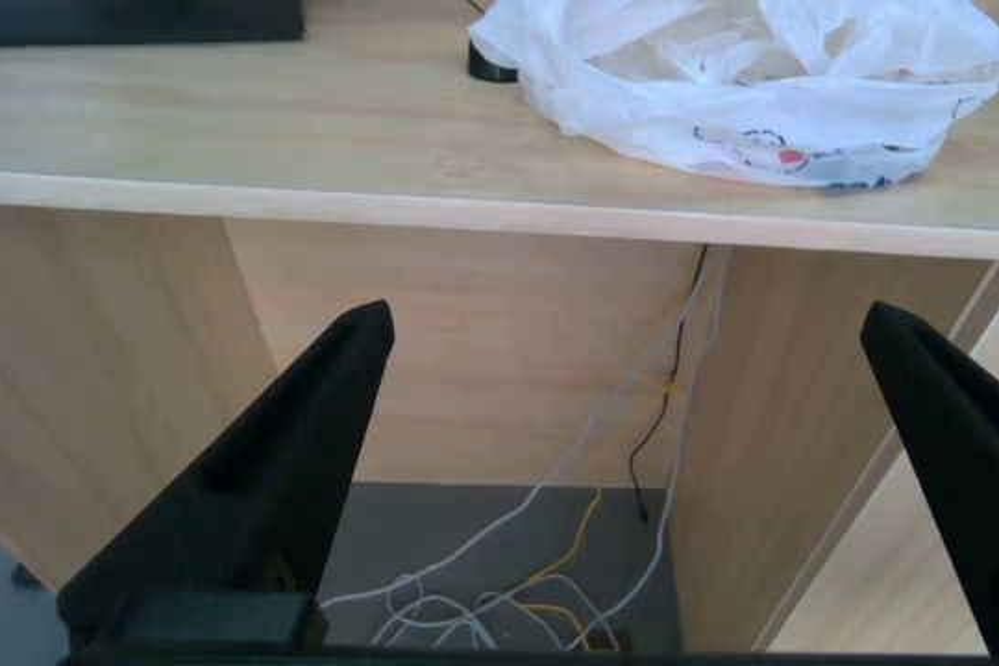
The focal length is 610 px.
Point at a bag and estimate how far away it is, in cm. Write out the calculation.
Pixel: (807, 93)
Edge pixels: (524, 93), (994, 93)
Apparent span = 994 - 524 = 470 px
Real span ≈ 29.0 cm
Depth = focal length · real span / apparent span = 610 · 29.0 / 470 = 37.6 cm
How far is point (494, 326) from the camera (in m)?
0.98
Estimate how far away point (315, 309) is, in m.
0.96
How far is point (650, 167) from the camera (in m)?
0.37
